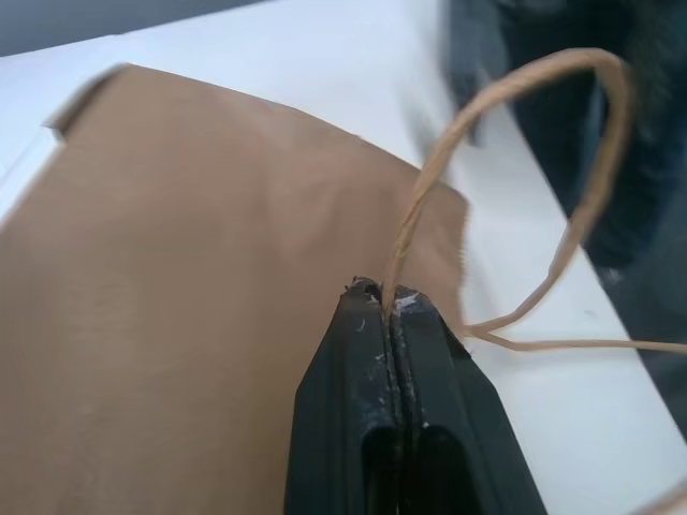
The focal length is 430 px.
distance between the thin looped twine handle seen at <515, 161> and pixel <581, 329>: 11.5 cm
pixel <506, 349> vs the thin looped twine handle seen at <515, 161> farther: the thin looped twine handle seen at <515, 161>
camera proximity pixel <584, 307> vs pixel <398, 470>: pixel <398, 470>
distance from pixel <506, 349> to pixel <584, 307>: 4.0 cm
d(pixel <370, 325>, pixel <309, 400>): 1.6 cm
